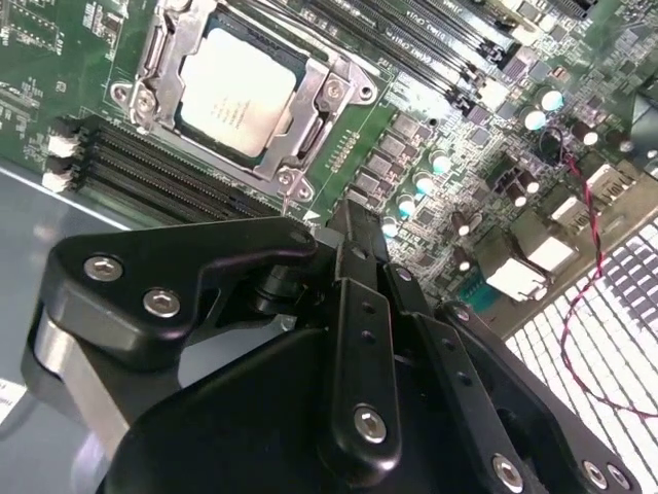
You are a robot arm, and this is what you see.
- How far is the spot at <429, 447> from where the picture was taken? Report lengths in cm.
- Its depth is about 7.2 cm.
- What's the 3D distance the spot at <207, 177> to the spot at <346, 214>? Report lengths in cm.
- ~9.1 cm
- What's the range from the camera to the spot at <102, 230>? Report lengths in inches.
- Roughly 8.2 in from the viewpoint.
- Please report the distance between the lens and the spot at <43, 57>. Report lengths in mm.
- That's 177 mm.
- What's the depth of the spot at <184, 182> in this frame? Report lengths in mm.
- Roughly 205 mm.
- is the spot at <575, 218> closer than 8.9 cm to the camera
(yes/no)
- No.
